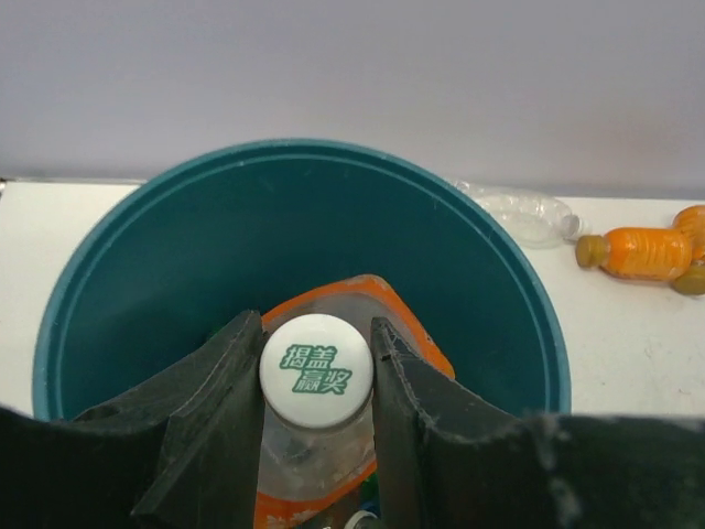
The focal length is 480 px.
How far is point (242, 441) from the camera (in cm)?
10.7
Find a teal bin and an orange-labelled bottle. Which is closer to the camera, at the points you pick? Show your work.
Teal bin: pixel (279, 217), depth ≈ 32.9 cm
Orange-labelled bottle: pixel (646, 254), depth ≈ 57.1 cm
Compare the depths: 32.9 < 57.1
Closer to the camera: teal bin
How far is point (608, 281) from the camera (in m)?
0.605
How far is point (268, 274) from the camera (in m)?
0.378
